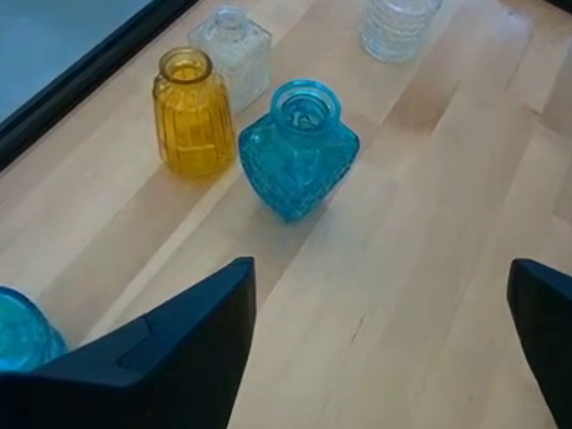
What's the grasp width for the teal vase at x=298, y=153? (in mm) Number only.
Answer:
76
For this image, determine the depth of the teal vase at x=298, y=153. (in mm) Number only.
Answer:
328
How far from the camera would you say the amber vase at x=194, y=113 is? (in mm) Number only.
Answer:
351
